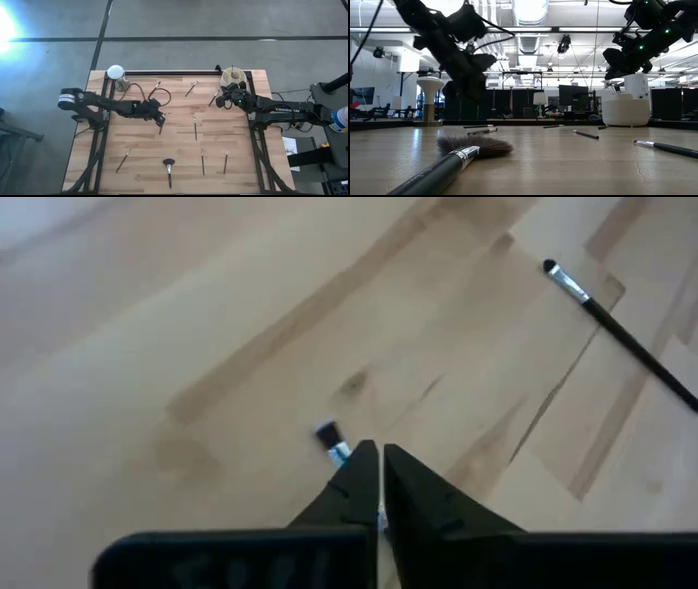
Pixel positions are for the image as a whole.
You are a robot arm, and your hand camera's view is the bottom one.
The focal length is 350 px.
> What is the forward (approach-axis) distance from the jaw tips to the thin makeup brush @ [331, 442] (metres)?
0.046 metres more.
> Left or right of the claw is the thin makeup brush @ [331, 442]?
From what I can see, left.
